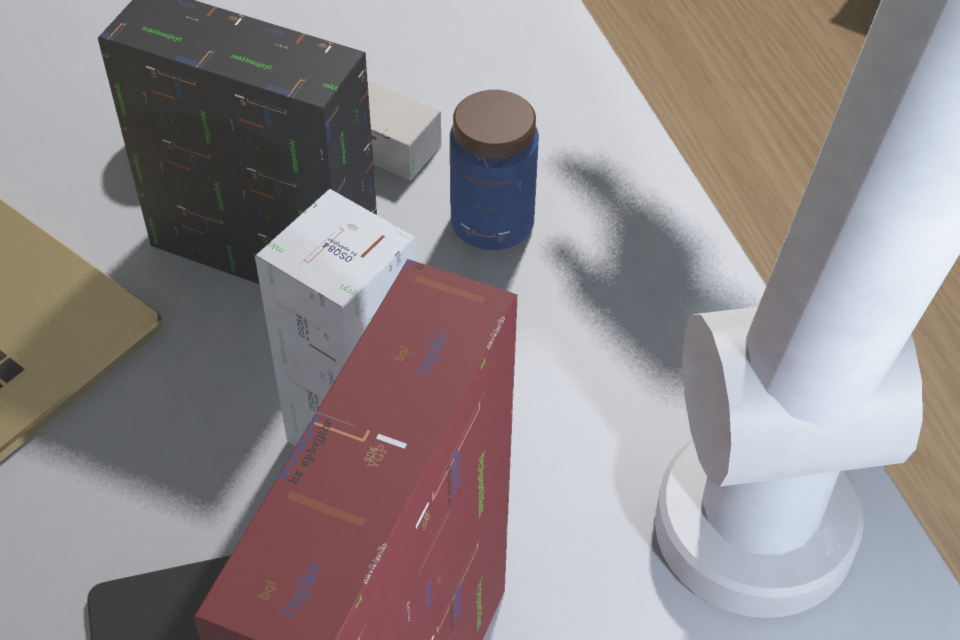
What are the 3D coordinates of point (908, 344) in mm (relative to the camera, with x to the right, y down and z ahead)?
(235, 13, 795)

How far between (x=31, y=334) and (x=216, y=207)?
0.533 ft

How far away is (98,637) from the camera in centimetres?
90.1

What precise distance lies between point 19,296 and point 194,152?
184 mm

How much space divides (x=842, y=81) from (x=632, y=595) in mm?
1462

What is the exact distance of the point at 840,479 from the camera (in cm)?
94.5

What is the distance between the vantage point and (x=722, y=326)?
80.4 cm

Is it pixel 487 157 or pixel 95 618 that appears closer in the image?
pixel 95 618

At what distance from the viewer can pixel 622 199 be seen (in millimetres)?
1148

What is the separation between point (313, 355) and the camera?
889 millimetres

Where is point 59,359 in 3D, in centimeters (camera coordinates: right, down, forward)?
(-29.9, 2.8, 103.0)

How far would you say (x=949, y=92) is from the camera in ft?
1.780

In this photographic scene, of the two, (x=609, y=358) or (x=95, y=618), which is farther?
(x=609, y=358)

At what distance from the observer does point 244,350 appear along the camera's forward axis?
3.451 ft

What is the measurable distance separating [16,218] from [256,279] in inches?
7.75

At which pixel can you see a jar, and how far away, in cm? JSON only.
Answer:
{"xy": [493, 169], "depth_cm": 103.8}

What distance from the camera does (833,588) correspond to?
92.1 cm

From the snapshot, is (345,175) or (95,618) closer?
(95,618)
